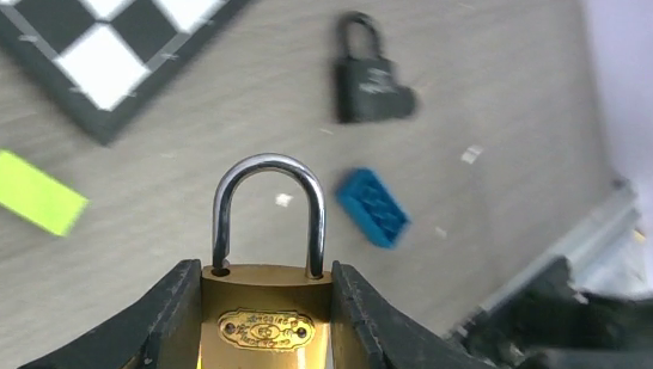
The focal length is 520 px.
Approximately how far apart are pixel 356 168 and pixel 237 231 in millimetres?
124

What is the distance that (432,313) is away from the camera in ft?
1.63

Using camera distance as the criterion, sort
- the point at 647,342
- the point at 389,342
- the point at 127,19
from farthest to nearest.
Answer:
the point at 647,342
the point at 127,19
the point at 389,342

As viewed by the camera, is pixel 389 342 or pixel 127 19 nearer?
pixel 389 342

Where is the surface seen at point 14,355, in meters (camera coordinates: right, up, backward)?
(-0.175, -0.096, -0.268)

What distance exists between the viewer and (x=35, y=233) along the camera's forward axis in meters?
0.28

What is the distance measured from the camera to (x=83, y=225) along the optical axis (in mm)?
294

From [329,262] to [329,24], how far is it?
0.19 metres

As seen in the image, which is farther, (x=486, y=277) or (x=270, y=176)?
(x=486, y=277)

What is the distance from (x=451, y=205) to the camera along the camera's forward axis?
515 millimetres

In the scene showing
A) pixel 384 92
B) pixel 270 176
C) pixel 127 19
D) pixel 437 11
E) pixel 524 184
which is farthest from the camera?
pixel 524 184

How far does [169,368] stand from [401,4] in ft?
1.45

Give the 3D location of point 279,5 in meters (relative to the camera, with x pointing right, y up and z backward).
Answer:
(-0.036, 0.134, -0.389)

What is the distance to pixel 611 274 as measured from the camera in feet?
2.39

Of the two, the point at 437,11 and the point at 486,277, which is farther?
the point at 486,277

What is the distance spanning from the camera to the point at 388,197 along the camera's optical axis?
429 mm

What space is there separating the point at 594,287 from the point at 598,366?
749mm

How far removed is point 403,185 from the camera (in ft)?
1.55

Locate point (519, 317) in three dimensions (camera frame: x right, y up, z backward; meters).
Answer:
(0.201, -0.140, -0.558)

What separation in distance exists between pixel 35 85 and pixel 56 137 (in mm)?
31

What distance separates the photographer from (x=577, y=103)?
2.218 feet

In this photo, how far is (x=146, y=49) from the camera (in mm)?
301

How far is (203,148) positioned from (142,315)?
262mm
